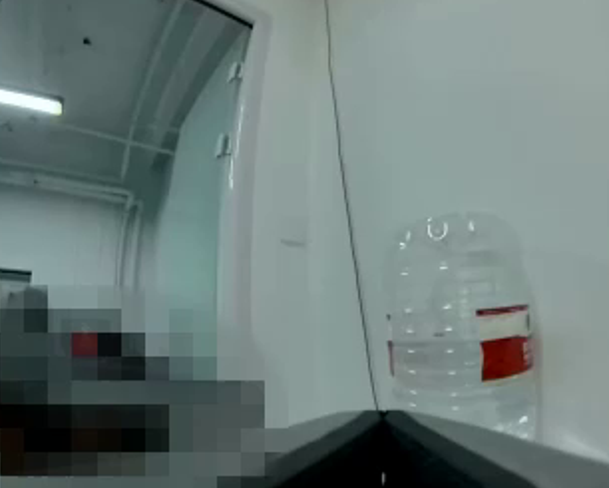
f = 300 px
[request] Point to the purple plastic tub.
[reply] purple plastic tub not found
